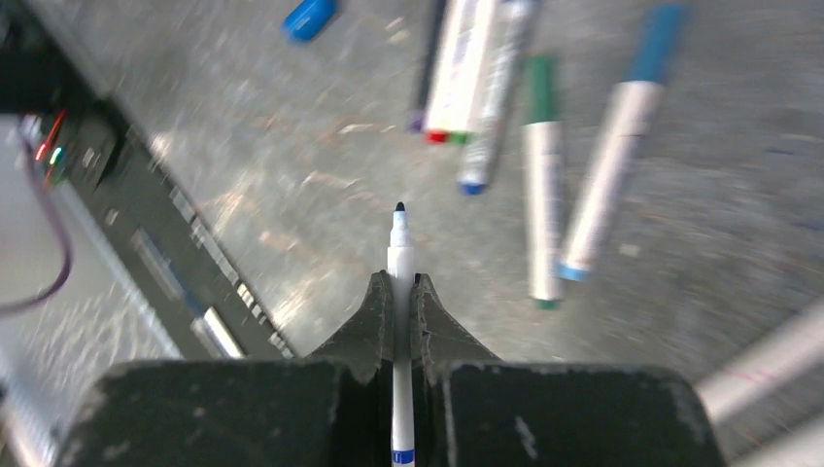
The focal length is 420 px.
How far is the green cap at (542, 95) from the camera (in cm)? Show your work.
True size ≈ 3.1 cm
Edge pixels: (542, 54), (542, 121)
Size in the image = 121 - 54 = 67 px
Distance from the camera = focal length × true size / size in the image = 420 × 3.1 / 67 = 19.4 cm
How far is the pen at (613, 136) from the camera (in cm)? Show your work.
True size ≈ 1.7 cm
Edge pixels: (600, 131), (635, 145)
Size in the image = √((635 - 600)² + (145 - 131)²) = 38 px
Distance from the camera = focal length × true size / size in the image = 420 × 1.7 / 38 = 18.8 cm
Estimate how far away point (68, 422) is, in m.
0.505
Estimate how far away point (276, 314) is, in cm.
31.3
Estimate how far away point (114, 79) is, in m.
0.346
